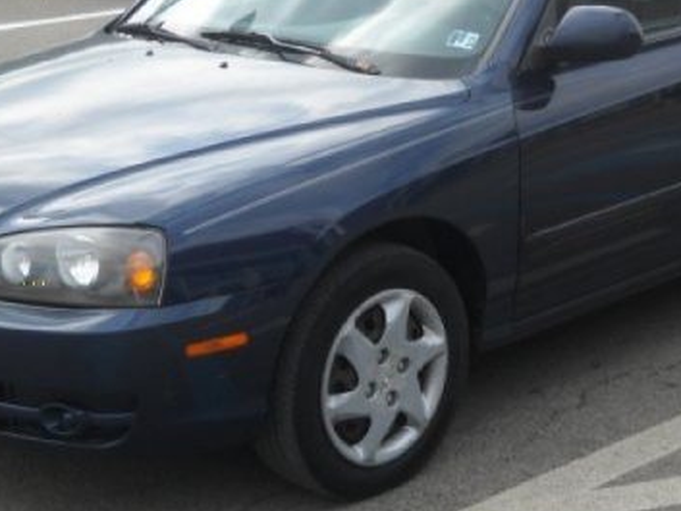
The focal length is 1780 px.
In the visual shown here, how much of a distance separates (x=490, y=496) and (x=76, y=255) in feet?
4.07

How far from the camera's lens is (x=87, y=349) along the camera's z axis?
13.2 feet

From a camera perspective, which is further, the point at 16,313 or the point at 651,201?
the point at 651,201

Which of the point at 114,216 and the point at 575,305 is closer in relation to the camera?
the point at 114,216

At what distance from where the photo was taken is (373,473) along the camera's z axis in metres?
4.51

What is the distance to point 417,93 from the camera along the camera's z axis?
4756 mm

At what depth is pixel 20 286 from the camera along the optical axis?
13.6 ft

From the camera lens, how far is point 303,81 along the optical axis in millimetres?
4887

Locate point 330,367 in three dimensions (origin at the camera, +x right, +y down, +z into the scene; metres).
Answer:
(-0.02, 0.27, 4.38)

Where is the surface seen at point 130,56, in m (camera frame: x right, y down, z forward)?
(-0.63, -0.60, 5.34)

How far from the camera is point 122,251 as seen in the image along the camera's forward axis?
410cm

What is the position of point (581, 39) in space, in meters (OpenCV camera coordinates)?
(0.65, -0.59, 4.79)

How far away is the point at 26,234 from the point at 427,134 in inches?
42.5

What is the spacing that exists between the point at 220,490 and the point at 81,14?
350 inches

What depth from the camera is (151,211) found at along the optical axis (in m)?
4.16

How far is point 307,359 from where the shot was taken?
4289 mm

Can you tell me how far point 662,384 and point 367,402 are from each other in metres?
1.25

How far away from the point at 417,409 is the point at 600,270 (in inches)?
33.4

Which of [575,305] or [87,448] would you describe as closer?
[87,448]

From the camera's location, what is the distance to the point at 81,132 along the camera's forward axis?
4637mm

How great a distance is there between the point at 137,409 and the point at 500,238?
118 centimetres
